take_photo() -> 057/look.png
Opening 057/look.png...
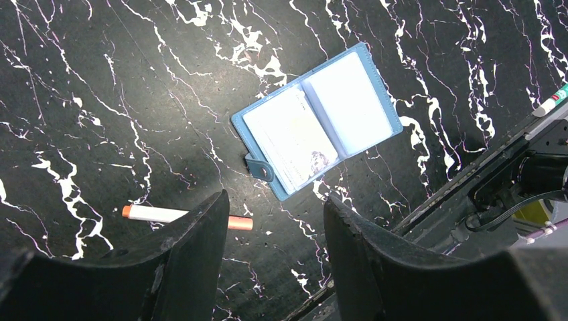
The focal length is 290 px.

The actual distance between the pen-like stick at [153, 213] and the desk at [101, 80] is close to 12.8 cm.
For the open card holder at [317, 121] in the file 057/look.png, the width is 10.1 cm.
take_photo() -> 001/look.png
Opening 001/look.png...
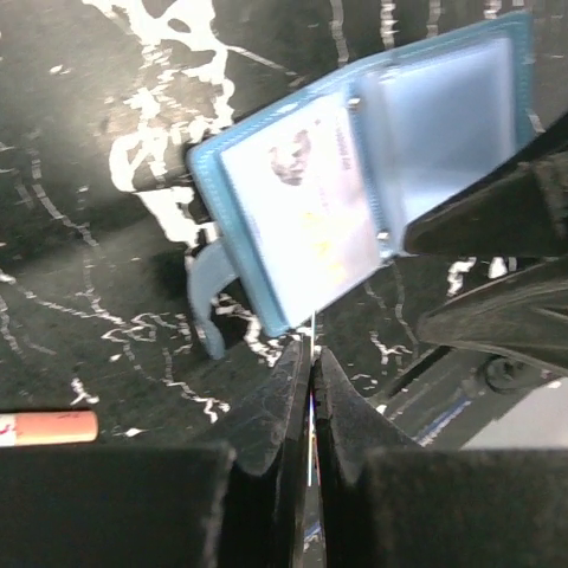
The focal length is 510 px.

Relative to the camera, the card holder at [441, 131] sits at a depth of 24.9 cm.
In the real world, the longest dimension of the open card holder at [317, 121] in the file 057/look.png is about 16.2 cm.
